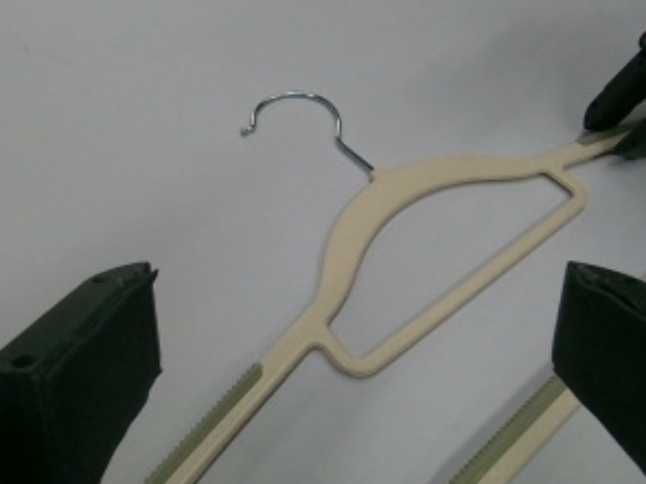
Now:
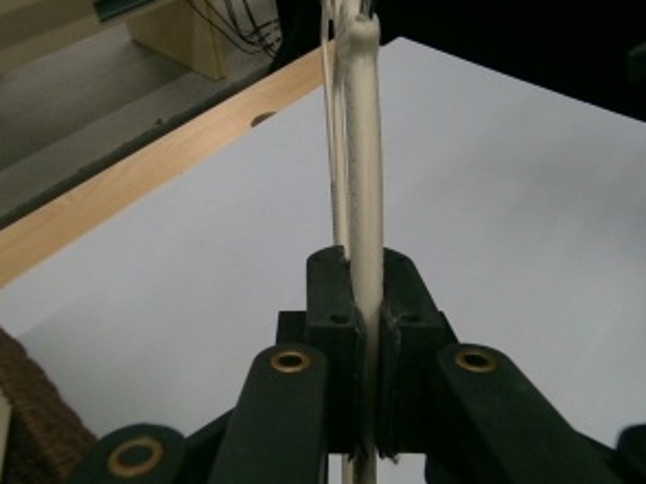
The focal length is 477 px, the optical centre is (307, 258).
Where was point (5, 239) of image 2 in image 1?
out of view
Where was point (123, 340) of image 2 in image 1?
out of view
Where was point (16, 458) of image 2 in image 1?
out of view
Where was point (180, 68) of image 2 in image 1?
out of view
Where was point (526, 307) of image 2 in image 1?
[514, 154]
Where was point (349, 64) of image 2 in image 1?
moved
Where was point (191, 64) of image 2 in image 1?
out of view
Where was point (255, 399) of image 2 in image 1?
on the gripper
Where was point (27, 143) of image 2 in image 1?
out of view
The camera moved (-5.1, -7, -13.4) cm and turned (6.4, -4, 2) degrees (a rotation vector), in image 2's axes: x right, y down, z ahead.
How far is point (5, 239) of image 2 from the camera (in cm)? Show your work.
In image 1: out of view, so can't triangulate
Depth ≈ 47.7 cm
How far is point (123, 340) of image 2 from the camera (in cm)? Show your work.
In image 1: out of view, so can't triangulate
Depth ≈ 37.4 cm
